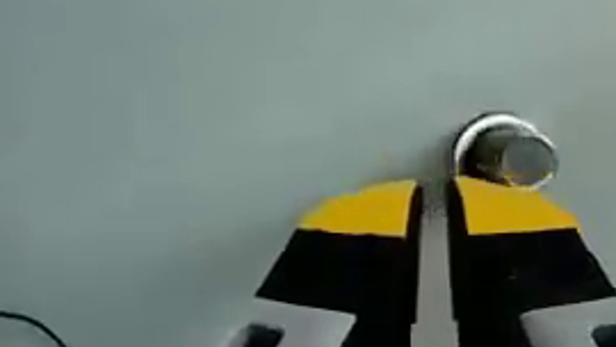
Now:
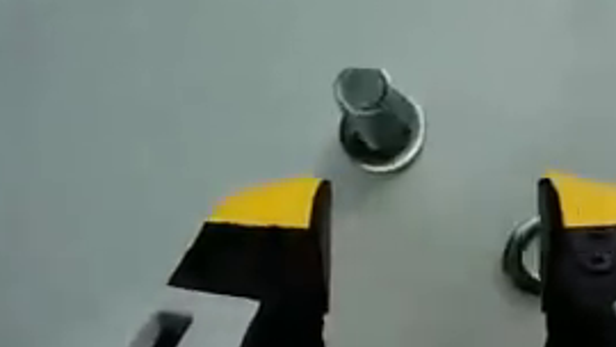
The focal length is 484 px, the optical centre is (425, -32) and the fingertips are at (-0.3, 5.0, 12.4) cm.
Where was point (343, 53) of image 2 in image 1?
[452, 40]
